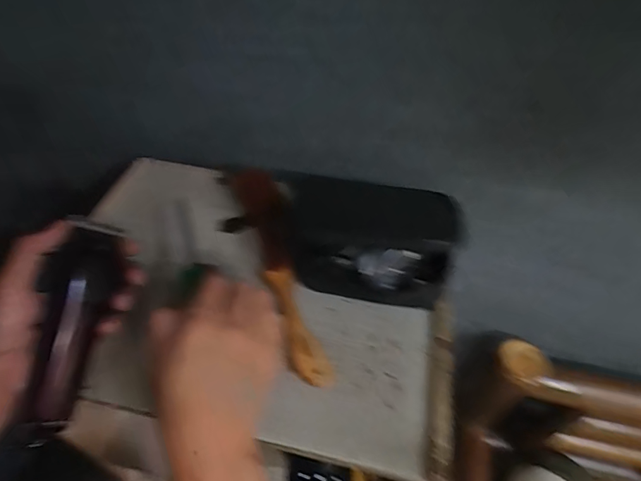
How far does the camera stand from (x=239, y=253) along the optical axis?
0.454 m

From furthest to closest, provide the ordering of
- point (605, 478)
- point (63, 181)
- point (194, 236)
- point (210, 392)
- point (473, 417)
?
point (605, 478) > point (473, 417) > point (63, 181) > point (194, 236) > point (210, 392)

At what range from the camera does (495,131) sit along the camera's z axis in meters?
0.477

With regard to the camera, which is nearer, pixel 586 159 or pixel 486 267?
pixel 586 159

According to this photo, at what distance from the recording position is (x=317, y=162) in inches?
20.97

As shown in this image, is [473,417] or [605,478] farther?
[605,478]

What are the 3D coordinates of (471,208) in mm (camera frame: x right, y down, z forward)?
(200, -42, 546)

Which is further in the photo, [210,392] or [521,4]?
[521,4]

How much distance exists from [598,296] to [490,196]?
260 mm

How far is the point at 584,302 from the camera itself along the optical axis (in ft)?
2.059

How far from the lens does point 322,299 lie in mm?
416

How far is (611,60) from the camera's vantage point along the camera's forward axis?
40.2 centimetres

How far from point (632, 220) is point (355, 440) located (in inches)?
18.30

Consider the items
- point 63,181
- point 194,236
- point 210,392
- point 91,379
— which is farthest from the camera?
point 63,181

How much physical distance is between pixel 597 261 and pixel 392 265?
14.60 inches

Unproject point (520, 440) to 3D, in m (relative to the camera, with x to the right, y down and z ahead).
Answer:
(0.396, 0.396, 0.814)

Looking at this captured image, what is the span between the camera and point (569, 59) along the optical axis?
0.413m

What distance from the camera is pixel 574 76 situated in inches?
16.59

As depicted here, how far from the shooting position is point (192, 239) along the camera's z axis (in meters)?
0.470

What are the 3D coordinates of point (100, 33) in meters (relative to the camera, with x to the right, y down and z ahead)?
(-0.207, -0.194, 0.386)

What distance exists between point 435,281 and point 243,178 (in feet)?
0.894

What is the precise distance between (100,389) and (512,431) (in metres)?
0.767

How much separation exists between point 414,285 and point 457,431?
20.18 inches
